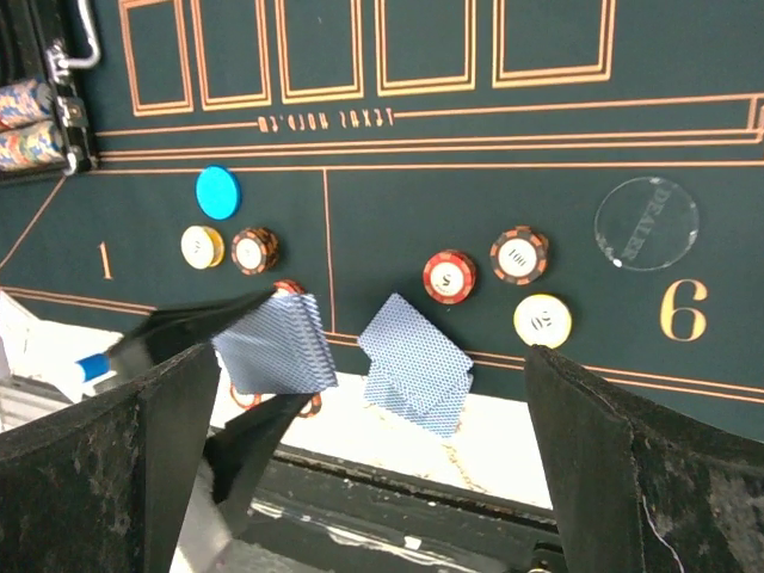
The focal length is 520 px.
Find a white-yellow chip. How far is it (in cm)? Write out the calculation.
Location: (541, 313)
Edges: (513, 316), (571, 324)
Size in pixels = √((571 − 513)² + (324 − 316)²) = 59 px
Real size ≈ 4.1 cm
Distance = focal length × real size / size in pixels = 520 × 4.1 / 59 = 36.1 cm
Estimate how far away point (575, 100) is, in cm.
35.3
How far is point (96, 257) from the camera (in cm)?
60.3
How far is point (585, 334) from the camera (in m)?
0.389
